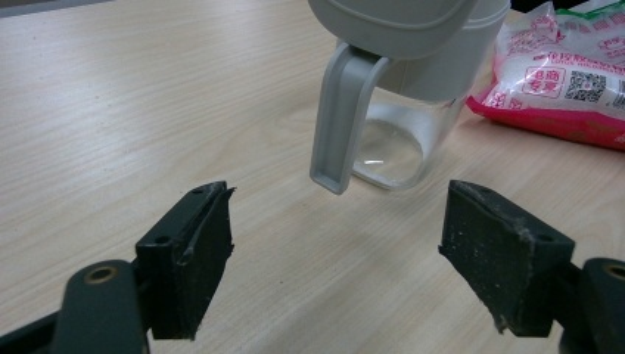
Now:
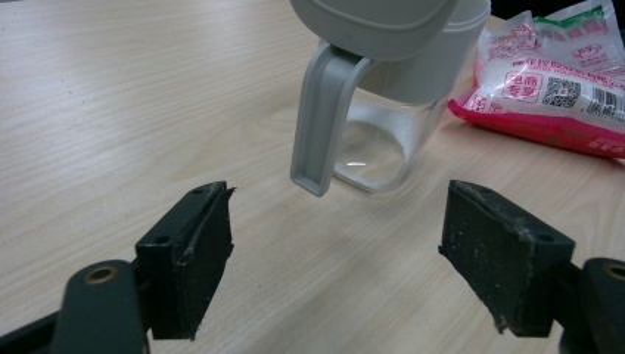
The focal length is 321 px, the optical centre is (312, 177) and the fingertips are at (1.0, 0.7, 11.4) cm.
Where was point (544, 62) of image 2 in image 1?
[567, 56]
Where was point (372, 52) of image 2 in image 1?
[390, 51]
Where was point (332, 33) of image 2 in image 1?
[350, 33]
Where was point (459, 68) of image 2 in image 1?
[478, 65]
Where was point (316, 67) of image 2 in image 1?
[335, 67]
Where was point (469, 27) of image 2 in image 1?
[489, 23]
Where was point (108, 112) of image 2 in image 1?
[133, 115]
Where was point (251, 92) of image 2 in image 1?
[268, 93]
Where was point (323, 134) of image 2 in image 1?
[343, 133]
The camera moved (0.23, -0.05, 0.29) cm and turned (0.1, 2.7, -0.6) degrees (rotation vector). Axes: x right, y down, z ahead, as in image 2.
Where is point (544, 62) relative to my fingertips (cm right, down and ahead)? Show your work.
Same point in image 1: (567, 56)
Lens distortion: small
Corrected for the turn = (567, 56) rotated by (-0.1, -2.7, 0.6) degrees = (544, 63)
Shift in y = 63 − 62 = 1 px, too small to triangulate
Depth by eye ≈ 24.5 cm
Right of the camera ≈ 17.9 cm
Down from the camera ≈ -8.9 cm
Offset = (right, down, depth) − fingertips = (17.9, -8.9, 24.5) − (1.0, 0.7, 11.4) = (16.9, -9.6, 13.1) cm
Between the fingers? no
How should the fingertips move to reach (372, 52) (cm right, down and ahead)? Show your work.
Same point in image 1: (390, 51)
Lens distortion: small
Corrected for the turn = (390, 51) rotated by (-0.1, -2.7, 0.6) degrees = (375, 54)
Shift in x = 375 − 372 = 3 px, too small to triangulate
Depth by eye ≈ 12.2 cm
Right of the camera = (x − centre x) × depth / focal length = (372 − 312) × 12.2 / 321 = 2.3 cm
Down from the camera = (y − centre y) × depth / focal length = (52 − 177) × 12.2 / 321 = -4.8 cm
Offset = (right, down, depth) − fingertips = (2.3, -4.8, 12.2) − (1.0, 0.7, 11.4) = (1.3, -5.5, 0.8) cm
Between the fingers? no
